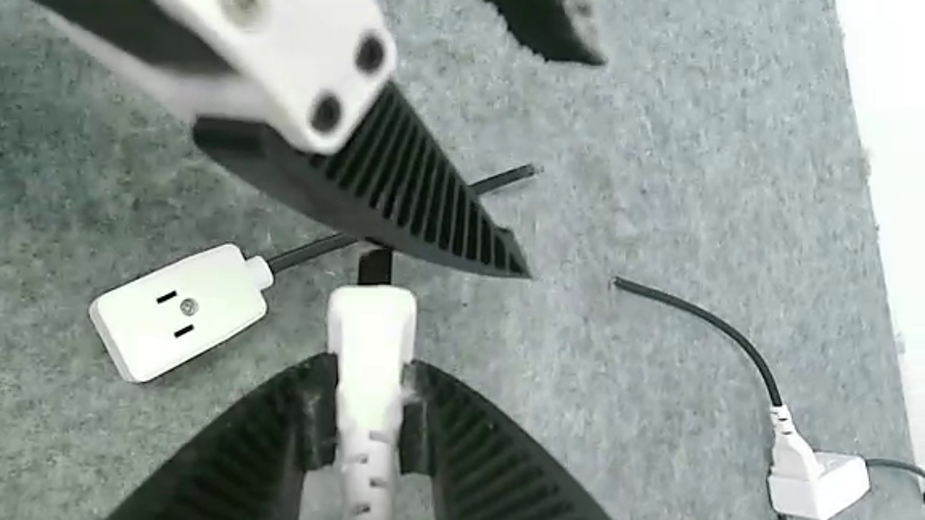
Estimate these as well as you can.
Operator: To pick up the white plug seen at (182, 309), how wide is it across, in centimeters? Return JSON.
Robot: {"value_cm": 2.9}
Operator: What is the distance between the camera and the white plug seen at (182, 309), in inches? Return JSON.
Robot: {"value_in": 9.0}
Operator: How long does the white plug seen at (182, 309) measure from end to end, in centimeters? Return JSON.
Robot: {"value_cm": 5.8}
